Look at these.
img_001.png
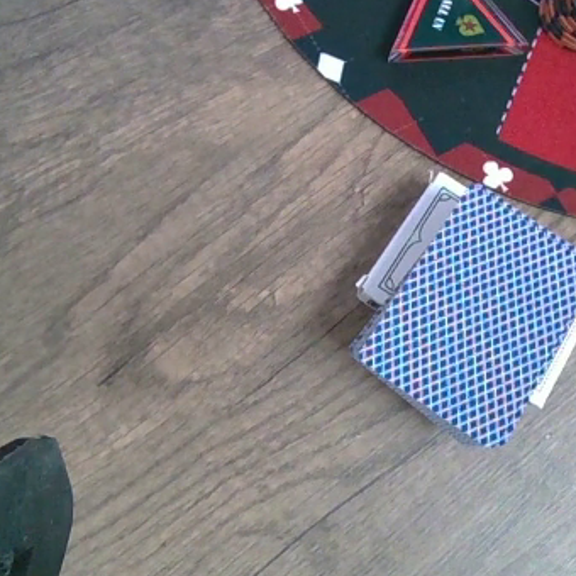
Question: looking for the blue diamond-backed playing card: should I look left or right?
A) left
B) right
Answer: B) right

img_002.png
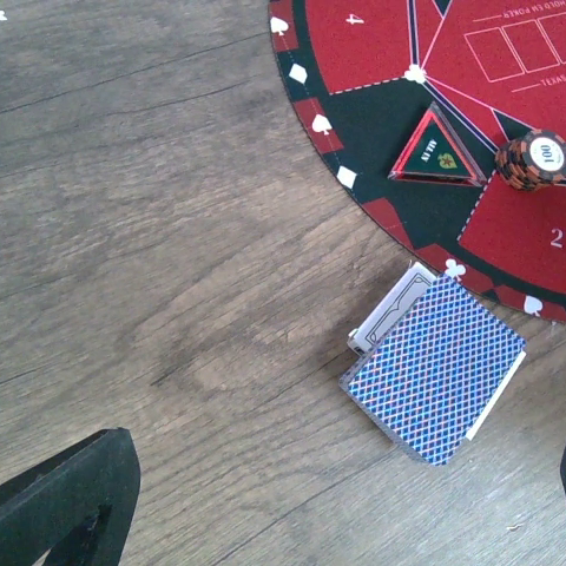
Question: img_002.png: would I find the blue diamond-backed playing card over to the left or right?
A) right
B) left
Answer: A) right

